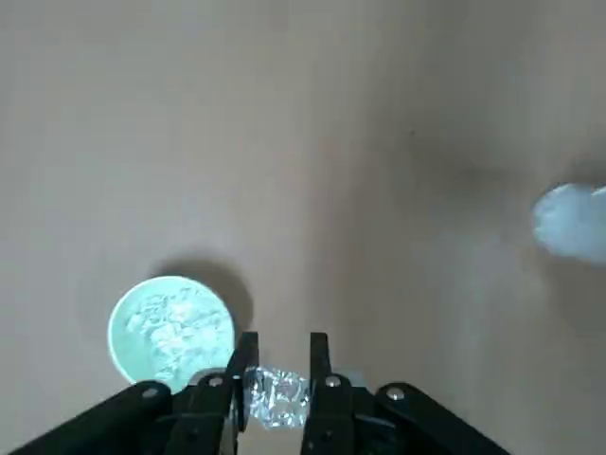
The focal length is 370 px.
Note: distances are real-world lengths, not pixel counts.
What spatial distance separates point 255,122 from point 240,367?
14.32 inches

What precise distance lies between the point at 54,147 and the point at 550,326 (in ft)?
2.15

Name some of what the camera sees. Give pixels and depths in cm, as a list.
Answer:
- small whitish ice cube (276, 395): 16.4 cm

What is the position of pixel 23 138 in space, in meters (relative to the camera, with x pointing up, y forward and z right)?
(0.110, 0.426, -0.329)

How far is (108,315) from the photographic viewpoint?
0.45m

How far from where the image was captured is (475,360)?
0.47 m

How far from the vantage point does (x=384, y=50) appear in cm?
43.7

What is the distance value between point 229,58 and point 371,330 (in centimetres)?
37.2

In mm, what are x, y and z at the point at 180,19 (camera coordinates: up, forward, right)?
(248, 423, -144)

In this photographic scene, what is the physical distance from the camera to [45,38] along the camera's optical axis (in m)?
0.42

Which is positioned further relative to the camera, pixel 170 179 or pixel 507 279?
pixel 507 279

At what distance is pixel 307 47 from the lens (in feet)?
1.42

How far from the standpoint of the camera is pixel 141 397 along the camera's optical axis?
3.93 inches

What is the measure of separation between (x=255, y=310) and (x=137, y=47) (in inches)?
13.36

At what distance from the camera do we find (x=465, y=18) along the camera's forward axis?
1.435 ft

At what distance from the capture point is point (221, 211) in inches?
17.43

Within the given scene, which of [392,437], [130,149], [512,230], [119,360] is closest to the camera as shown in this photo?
[392,437]
